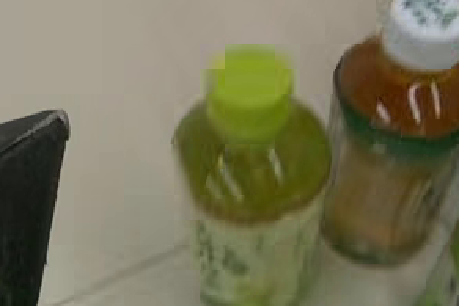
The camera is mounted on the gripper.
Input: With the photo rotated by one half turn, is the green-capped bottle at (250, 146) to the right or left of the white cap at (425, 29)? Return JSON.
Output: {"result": "right"}
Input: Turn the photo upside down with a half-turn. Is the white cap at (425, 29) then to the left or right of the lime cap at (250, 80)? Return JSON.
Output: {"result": "left"}
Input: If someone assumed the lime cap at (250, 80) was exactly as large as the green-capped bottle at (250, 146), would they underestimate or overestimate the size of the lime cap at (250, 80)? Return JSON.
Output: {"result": "overestimate"}
